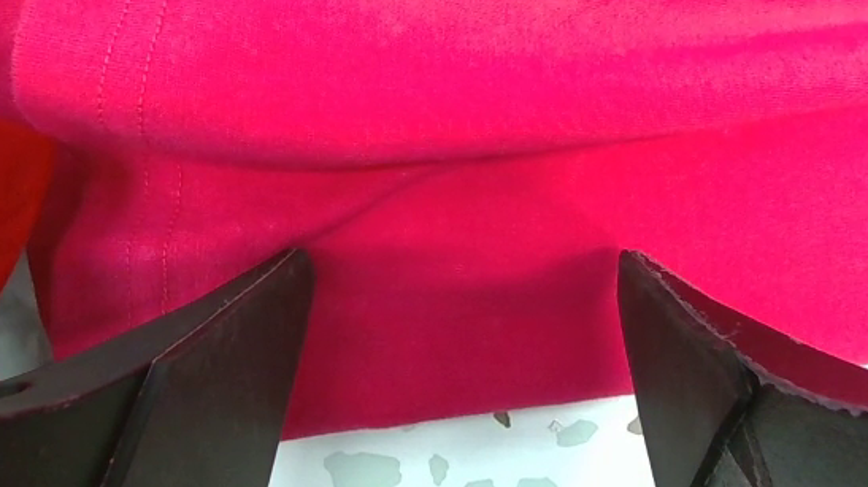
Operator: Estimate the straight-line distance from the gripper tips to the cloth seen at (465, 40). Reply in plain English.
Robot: Measured at the fingertips, my distance to the cloth seen at (465, 40) is 0.053 meters.
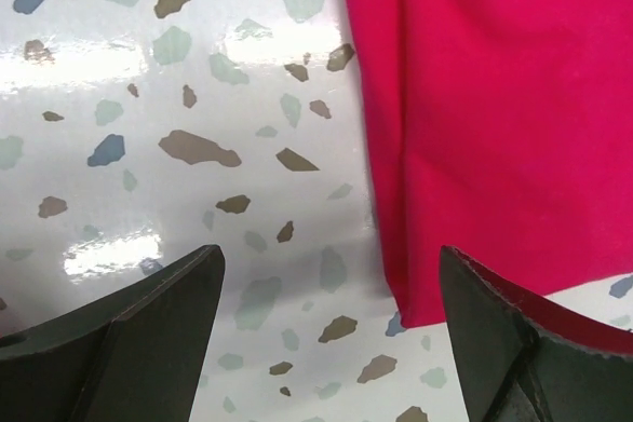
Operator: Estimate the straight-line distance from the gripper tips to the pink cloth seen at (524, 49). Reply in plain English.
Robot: Measured at the fingertips, my distance to the pink cloth seen at (524, 49) is 0.117 meters.
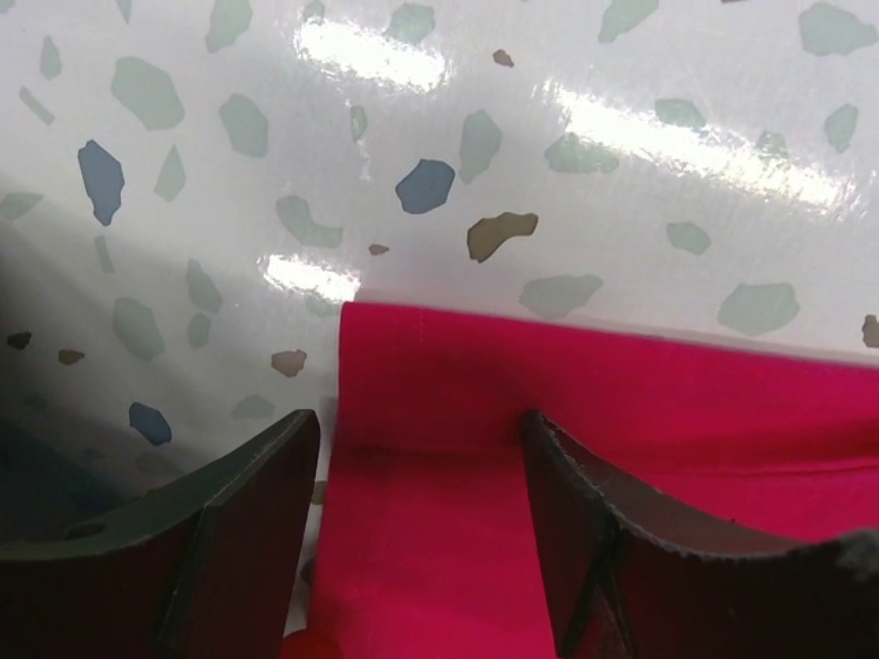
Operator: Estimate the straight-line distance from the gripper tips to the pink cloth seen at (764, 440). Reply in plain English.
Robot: Measured at the fingertips, my distance to the pink cloth seen at (764, 440) is 0.094 meters.
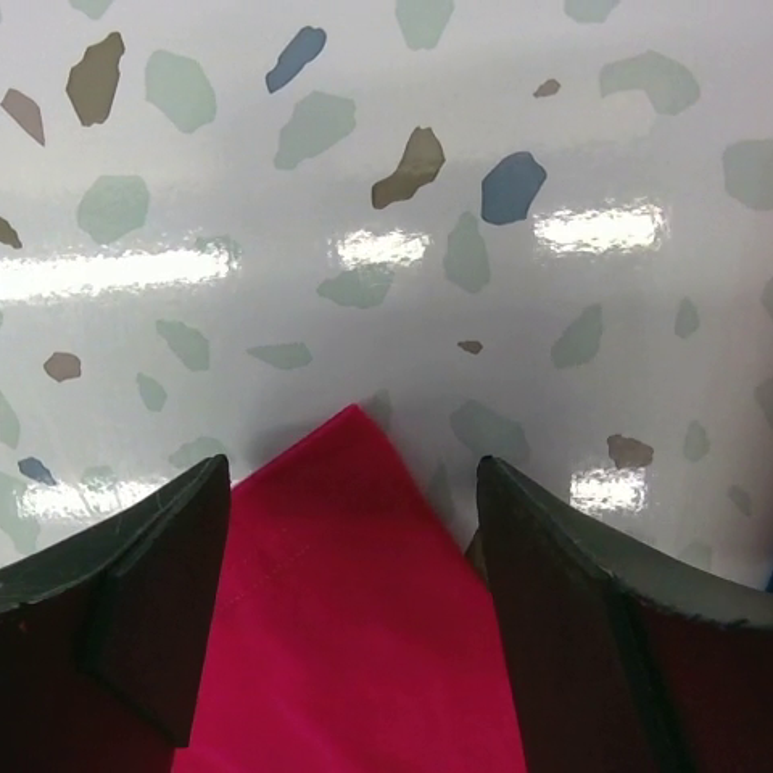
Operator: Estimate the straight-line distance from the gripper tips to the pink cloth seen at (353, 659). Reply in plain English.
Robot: Measured at the fingertips, my distance to the pink cloth seen at (353, 659) is 0.056 meters.
